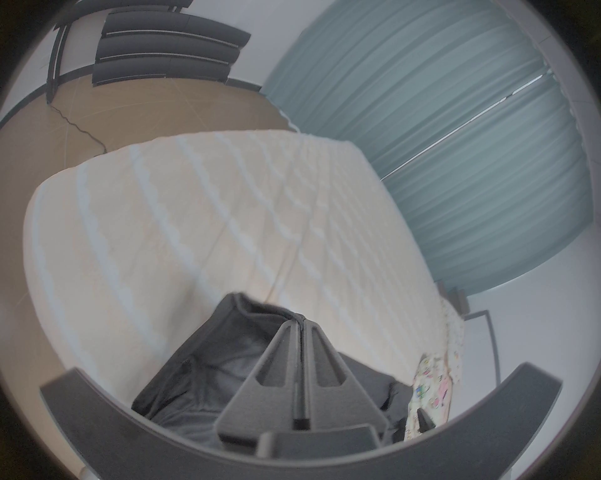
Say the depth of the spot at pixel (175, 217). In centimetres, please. 16.5 cm
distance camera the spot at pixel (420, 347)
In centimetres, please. 49.2 cm
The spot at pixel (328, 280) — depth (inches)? 11.6 in
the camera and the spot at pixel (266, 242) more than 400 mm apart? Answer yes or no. No
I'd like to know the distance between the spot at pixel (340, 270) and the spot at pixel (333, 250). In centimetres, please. 4.6 cm
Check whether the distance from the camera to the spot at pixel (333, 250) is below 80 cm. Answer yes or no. Yes
